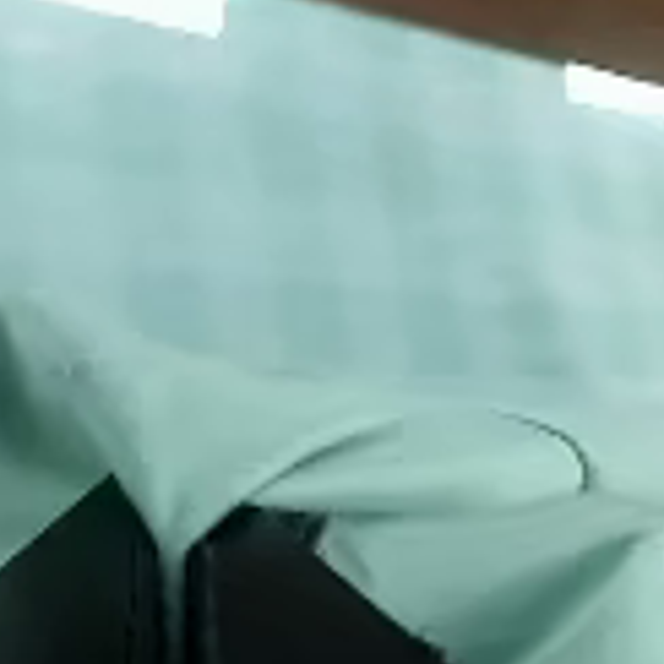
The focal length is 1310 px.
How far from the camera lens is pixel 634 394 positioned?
682mm

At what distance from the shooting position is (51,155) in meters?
0.444

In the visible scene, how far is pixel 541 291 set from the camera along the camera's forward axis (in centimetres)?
64.3

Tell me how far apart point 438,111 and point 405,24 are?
4.3cm

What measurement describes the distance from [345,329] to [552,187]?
0.180 meters

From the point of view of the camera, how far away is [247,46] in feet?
1.731

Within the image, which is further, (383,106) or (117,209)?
(383,106)

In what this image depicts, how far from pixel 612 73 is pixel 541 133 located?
0.295ft

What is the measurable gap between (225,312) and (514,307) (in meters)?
0.185

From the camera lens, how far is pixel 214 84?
50.9cm

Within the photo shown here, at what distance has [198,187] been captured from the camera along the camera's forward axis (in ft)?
1.610

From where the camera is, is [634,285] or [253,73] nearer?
[253,73]

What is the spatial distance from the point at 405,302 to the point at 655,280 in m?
0.208

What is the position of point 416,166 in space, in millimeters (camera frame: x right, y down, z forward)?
(37, -74, 590)

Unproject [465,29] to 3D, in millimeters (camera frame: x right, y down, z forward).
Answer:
(64, -145, 636)

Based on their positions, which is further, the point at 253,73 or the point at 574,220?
the point at 574,220

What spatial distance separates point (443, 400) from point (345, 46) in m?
0.159

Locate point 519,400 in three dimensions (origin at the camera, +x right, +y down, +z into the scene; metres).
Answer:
(0.085, 0.031, 0.612)

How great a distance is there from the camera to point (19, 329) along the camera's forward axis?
41.7cm

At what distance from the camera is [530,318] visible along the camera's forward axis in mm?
632

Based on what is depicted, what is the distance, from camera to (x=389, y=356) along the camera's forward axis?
55.3 centimetres
